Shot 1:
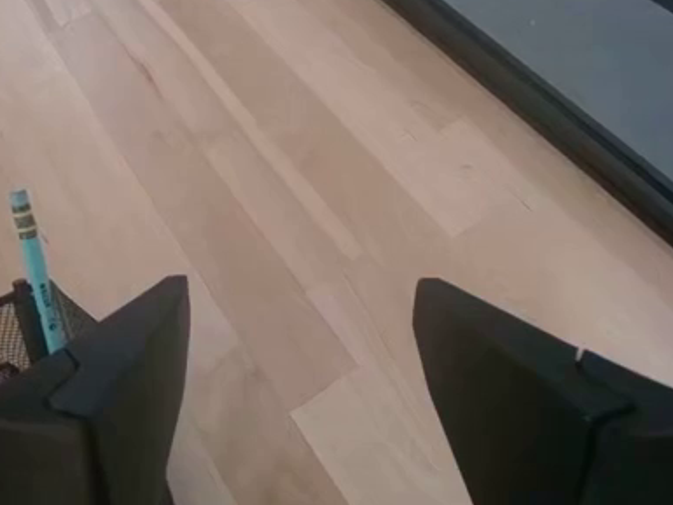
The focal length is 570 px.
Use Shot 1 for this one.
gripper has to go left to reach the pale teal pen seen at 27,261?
yep
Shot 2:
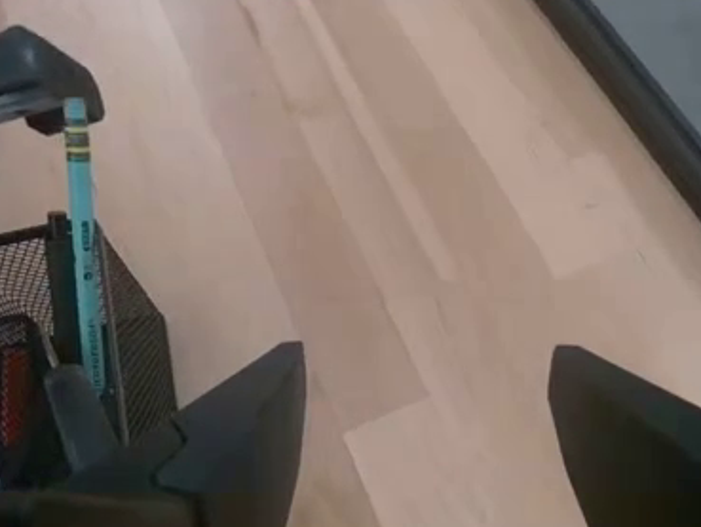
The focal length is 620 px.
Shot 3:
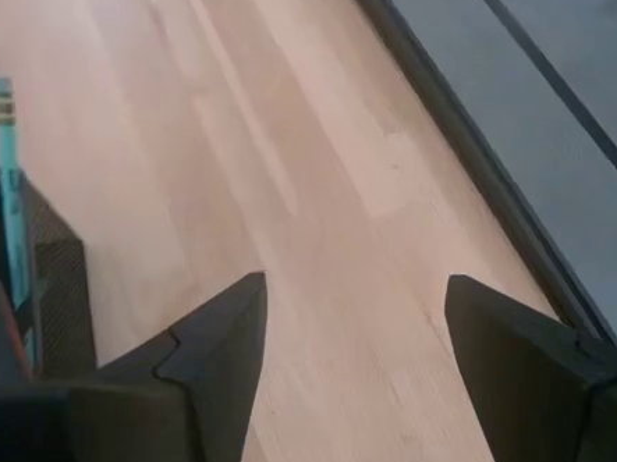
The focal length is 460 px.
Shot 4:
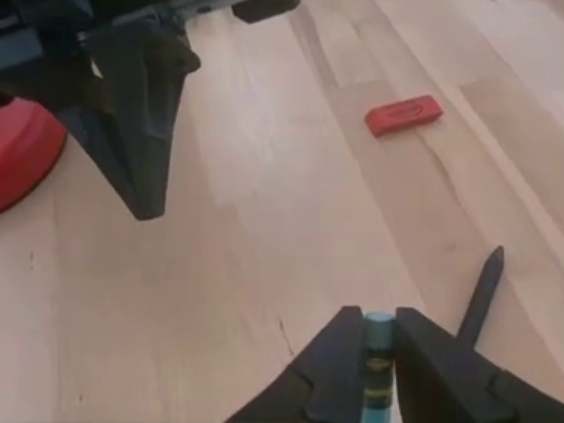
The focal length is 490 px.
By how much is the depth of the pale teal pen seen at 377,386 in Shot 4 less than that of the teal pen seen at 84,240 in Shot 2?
115 millimetres
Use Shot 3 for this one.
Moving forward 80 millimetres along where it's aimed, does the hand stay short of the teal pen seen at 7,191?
yep
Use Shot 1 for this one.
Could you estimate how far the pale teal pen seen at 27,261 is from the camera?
242 millimetres
